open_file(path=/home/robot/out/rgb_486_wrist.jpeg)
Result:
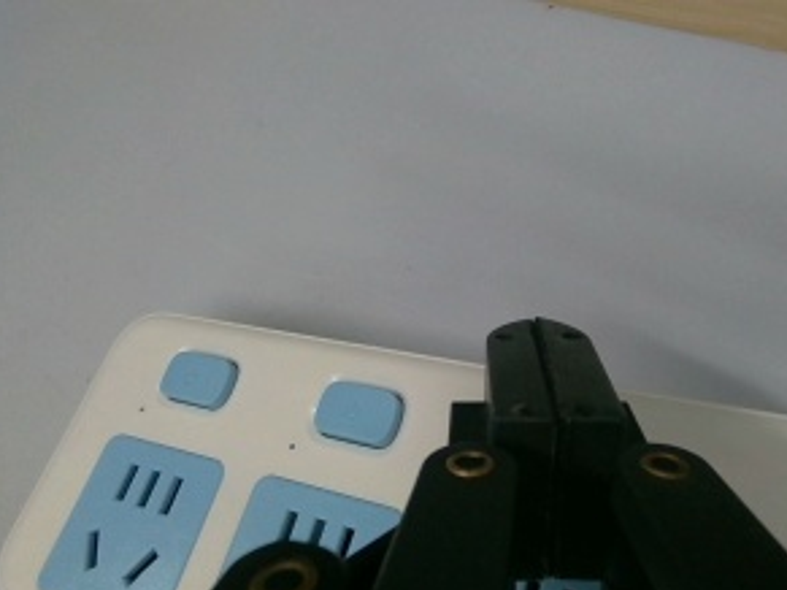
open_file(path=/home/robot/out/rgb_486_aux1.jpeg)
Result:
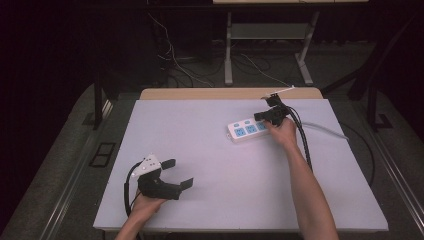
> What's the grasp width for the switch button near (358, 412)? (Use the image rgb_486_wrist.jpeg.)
0.4 inches
